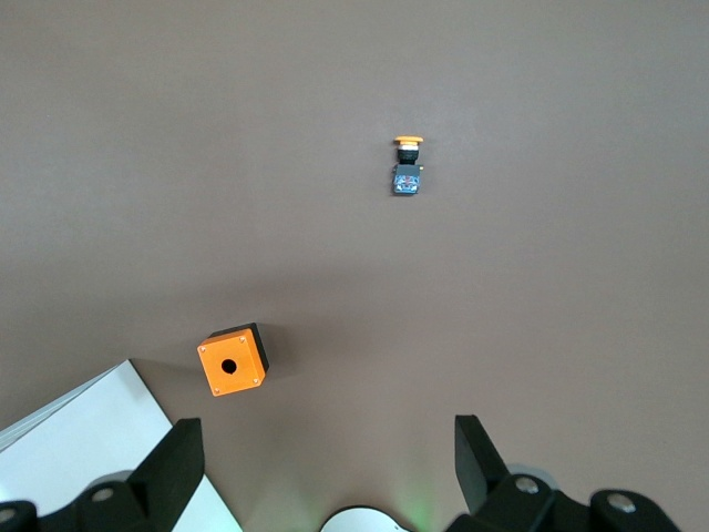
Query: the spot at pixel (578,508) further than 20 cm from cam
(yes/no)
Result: No.
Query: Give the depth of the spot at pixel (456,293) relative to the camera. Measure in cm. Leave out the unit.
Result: 64.2
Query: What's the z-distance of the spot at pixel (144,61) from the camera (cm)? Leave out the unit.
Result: 58.8
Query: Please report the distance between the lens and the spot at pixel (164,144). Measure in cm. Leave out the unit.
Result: 60.8
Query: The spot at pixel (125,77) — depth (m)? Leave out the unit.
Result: 0.592
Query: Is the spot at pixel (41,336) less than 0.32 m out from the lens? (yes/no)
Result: No.
